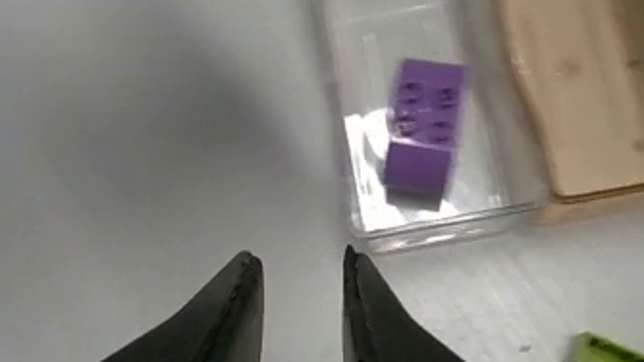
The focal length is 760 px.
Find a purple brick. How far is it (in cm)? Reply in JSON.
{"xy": [425, 112], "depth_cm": 34.2}
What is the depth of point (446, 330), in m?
0.36
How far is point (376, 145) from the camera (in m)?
0.38
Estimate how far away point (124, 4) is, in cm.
41.8
